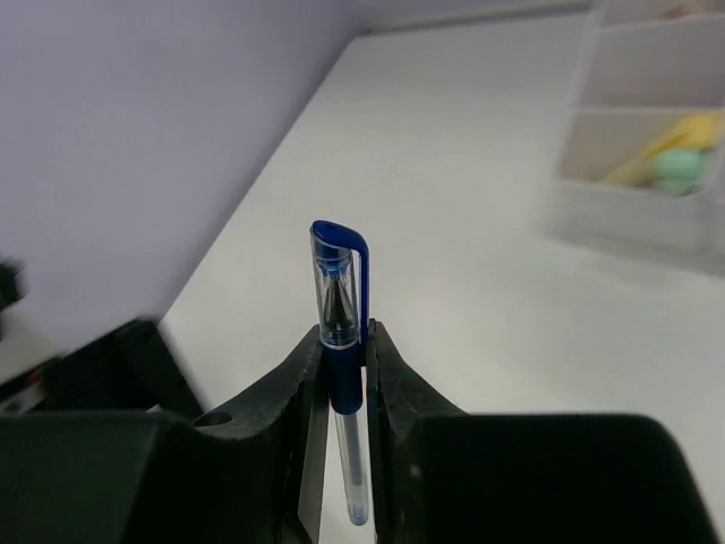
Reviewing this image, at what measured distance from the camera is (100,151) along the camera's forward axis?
0.602 metres

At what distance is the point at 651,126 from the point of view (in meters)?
0.287

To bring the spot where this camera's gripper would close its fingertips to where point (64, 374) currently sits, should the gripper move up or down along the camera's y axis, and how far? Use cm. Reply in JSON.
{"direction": "down", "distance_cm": 3.0}

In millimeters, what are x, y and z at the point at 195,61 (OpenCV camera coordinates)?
(-244, -308, 640)

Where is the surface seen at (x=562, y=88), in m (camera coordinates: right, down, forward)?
(0.200, -0.189, 0.450)

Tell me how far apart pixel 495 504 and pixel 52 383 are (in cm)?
24.9

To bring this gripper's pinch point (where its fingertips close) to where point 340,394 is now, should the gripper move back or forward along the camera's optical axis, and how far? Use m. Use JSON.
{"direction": "back", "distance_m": 0.025}

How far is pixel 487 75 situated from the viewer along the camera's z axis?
0.525 m

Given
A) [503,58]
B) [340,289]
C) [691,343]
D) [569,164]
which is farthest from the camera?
[503,58]

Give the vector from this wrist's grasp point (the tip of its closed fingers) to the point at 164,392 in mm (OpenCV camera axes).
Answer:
(-99, 42, 84)

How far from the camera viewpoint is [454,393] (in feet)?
1.199

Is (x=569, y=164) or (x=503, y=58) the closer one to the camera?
(x=569, y=164)

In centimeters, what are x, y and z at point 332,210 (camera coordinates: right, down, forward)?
(-4.1, -8.4, 57.6)

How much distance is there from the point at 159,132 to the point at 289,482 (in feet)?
2.243

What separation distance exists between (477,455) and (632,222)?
34.0cm

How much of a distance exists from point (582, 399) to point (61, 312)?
672mm

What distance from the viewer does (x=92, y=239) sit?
630mm

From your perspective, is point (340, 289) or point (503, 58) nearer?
point (340, 289)

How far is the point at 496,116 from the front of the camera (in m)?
0.486

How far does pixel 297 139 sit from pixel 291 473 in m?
0.701

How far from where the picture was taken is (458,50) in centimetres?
58.1

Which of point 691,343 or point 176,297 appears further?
point 176,297

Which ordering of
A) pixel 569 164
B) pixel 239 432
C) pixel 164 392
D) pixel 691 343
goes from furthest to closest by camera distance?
pixel 569 164 > pixel 691 343 > pixel 164 392 > pixel 239 432

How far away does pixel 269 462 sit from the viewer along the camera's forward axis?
5.2 centimetres

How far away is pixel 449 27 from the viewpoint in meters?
0.617

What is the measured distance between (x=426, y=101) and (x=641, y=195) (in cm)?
34.8

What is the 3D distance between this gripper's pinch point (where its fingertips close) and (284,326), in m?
0.387
